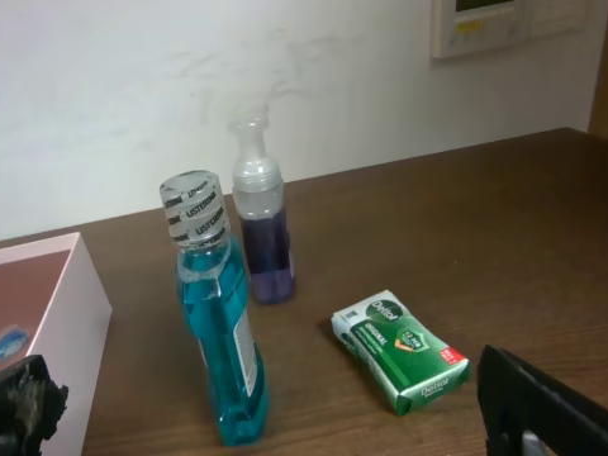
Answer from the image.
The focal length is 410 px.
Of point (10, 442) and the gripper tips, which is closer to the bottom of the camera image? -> Point (10, 442)
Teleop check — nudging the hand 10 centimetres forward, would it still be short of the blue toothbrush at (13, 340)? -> Yes
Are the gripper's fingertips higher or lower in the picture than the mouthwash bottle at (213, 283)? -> Lower
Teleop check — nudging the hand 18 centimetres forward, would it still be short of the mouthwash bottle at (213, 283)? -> No
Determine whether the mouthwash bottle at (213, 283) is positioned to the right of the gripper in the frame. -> No
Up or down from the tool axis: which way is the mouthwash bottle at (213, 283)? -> Down
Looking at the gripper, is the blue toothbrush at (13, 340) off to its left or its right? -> Left
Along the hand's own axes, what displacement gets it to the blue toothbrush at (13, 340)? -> 22.7 centimetres to the left, 19.2 centimetres down and 23.9 centimetres forward
